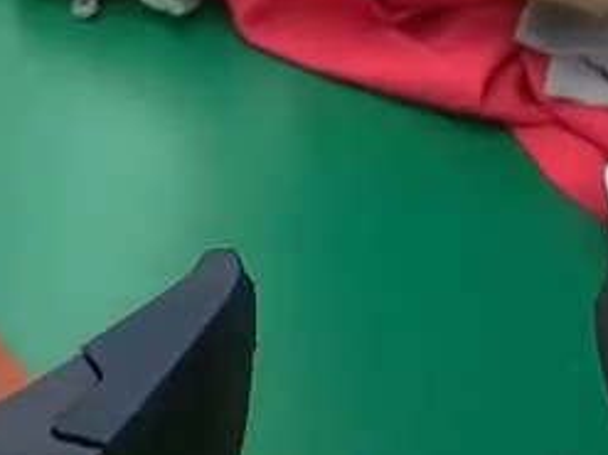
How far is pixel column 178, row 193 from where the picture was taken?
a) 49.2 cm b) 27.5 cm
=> b
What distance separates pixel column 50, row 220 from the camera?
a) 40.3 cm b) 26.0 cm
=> b
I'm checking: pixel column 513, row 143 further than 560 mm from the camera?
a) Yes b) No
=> b
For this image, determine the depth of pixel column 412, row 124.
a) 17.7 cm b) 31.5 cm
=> b
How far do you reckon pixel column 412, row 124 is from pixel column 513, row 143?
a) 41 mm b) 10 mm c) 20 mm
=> a
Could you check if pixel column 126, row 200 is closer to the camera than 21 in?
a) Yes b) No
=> a
